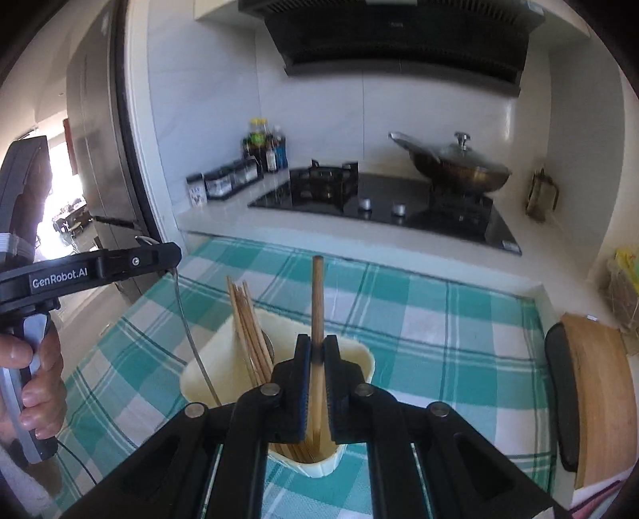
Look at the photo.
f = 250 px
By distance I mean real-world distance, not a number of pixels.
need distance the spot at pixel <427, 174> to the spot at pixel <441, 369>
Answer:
0.492 m
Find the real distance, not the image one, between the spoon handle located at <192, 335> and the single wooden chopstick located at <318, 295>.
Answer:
0.344 m
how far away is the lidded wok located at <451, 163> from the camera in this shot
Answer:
0.459 m
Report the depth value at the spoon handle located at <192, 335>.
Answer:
0.387 m
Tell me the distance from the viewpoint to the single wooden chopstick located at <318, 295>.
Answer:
0.139 m
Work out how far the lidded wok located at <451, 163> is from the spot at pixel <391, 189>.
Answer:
0.281 m
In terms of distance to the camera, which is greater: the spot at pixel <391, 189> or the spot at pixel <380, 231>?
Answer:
The spot at pixel <391, 189>
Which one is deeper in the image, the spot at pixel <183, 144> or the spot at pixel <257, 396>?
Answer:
The spot at pixel <183, 144>
